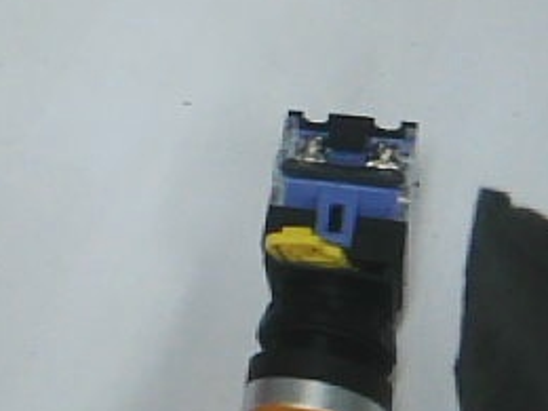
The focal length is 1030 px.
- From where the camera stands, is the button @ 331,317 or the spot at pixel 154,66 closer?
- The button @ 331,317.
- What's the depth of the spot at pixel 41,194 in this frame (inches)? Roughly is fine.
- Around 11 inches.
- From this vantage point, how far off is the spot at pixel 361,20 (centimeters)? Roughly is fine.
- Around 29 centimeters.
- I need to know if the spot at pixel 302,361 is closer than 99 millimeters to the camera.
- No.
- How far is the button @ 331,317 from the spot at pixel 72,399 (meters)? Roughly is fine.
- Around 0.07 meters.
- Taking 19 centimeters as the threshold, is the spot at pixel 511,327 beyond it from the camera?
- No.
